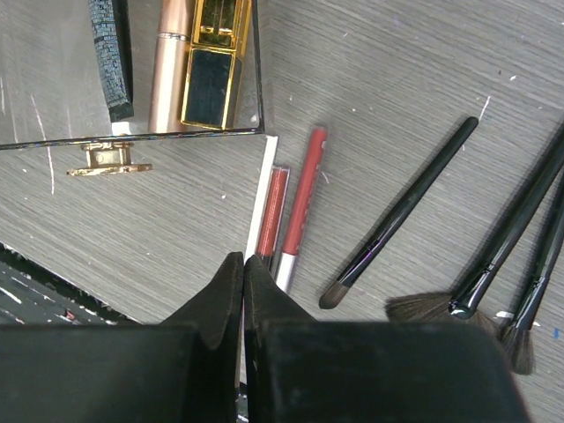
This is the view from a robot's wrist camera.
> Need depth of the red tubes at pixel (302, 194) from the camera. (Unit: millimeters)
272 millimetres
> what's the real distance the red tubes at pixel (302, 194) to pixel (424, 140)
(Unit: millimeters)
91 millimetres
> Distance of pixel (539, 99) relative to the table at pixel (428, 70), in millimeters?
73 millimetres
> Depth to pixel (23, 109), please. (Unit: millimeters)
291 millimetres
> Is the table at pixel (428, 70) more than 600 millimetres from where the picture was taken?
no
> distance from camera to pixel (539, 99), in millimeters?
264 millimetres
